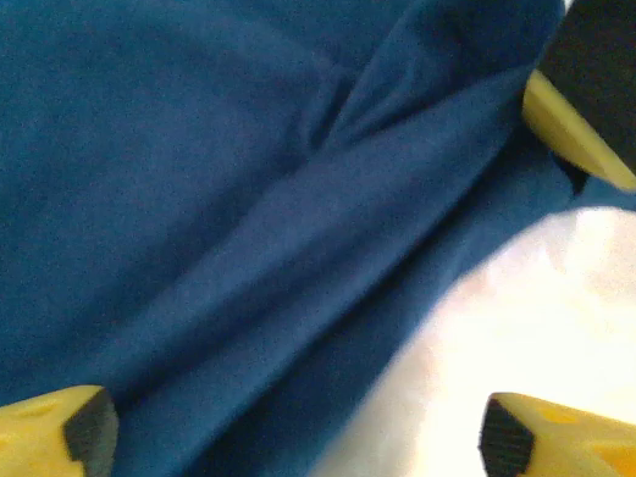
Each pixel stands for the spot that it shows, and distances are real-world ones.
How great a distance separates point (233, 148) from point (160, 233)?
0.035 meters

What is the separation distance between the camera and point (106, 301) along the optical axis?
0.127 metres

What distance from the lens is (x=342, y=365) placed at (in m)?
0.129

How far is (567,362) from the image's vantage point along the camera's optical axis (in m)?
0.143

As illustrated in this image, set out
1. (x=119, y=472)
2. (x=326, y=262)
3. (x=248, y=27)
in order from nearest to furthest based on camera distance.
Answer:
(x=119, y=472)
(x=326, y=262)
(x=248, y=27)

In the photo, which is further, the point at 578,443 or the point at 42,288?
the point at 42,288

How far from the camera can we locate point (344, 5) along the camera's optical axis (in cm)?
17.0

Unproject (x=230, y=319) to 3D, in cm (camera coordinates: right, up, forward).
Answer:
(-2.3, -2.1, 12.7)

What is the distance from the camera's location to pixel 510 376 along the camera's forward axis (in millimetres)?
140

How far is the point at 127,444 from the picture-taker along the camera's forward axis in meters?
0.115

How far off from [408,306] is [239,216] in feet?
0.178

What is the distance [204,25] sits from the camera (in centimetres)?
16.0

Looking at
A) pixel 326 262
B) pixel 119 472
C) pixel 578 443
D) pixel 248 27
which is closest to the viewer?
pixel 578 443

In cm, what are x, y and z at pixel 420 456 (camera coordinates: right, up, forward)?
(2.7, -5.9, 13.0)

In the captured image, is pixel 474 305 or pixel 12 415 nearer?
pixel 12 415

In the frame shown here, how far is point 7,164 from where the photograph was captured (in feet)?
0.449

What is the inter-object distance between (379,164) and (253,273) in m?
0.047

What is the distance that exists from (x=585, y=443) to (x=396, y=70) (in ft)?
0.379

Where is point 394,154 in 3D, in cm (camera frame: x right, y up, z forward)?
(2.2, 2.4, 13.9)

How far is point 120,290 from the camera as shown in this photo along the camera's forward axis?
128mm

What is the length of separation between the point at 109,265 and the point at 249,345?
0.045 meters

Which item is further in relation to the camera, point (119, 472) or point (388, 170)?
point (388, 170)

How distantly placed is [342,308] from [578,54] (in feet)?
0.261
